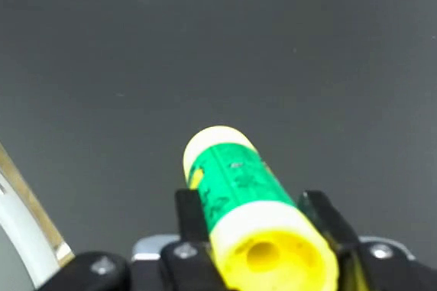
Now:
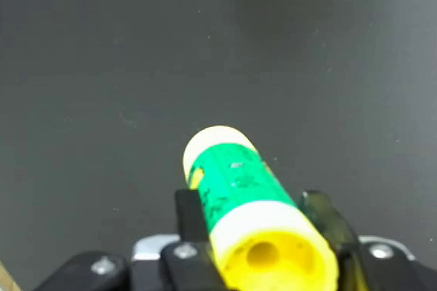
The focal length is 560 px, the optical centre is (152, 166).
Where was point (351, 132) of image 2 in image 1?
[385, 25]
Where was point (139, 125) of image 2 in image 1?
[153, 3]
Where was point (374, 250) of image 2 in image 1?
on the gripper
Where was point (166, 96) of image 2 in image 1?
out of view
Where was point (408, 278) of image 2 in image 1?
on the gripper
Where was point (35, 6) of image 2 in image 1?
out of view
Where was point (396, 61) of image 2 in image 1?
out of view
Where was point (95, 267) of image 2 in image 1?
on the gripper
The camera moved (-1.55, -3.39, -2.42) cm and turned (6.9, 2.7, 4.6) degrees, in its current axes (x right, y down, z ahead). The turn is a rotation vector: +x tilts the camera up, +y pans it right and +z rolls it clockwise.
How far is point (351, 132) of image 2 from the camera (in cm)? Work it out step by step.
In image 1: (385, 25)
Lens distortion: small
With the camera's turn undone = (385, 25) rotated by (-6.9, -2.7, -4.6) degrees = (341, 80)
Parallax in y = 80 - 132 = -52 px
Pixels from centre = 80 - 166 = -86 px
Depth = (focal length × move down - pixels from centre × move ahead) / parallax = (560 × (-3.39) - (-86) × (-2.42)) / (-52) = (-1898.4 - 208.12) / (-52) = -2106.52 / (-52) = 40.5 cm
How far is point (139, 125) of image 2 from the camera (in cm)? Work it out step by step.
In image 1: (153, 3)
Lens distortion: small
With the camera's turn undone = (153, 3) rotated by (-6.9, -2.7, -4.6) degrees = (117, 75)
Parallax in y = 75 - 125 = -50 px
Pixels from centre = 75 - 166 = -91 px
Depth = (focal length × move down - pixels from centre × move ahead) / parallax = (560 × (-3.39) - (-91) × (-2.42)) / (-50) = (-1898.4 - 220.22) / (-50) = -2118.62 / (-50) = 42.4 cm
